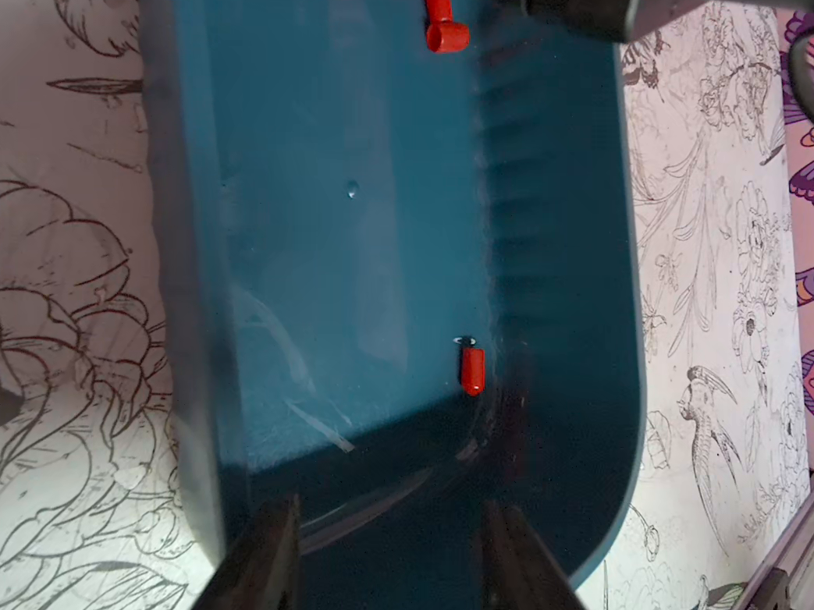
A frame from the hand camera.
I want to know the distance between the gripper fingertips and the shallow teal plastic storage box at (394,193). 4.9 in
